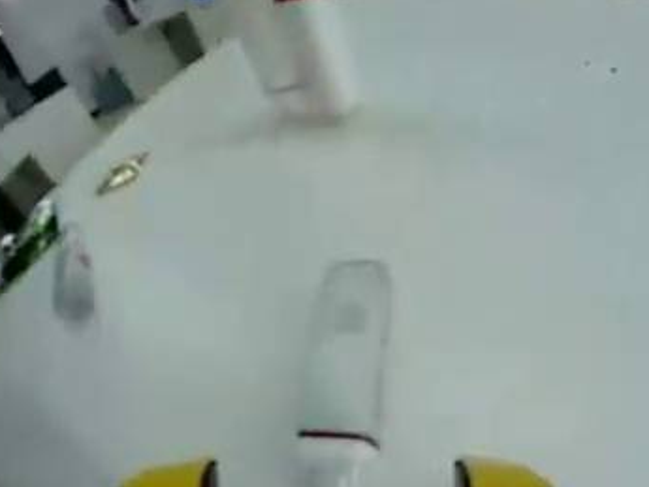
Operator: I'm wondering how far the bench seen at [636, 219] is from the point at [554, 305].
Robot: It comes to 0.089 m.
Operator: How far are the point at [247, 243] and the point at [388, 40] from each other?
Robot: Looks like 0.375 m.
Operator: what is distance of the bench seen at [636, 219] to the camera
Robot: It's roughly 0.176 m from the lens.
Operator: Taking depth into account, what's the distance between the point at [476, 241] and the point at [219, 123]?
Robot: Around 0.329 m, point to point.
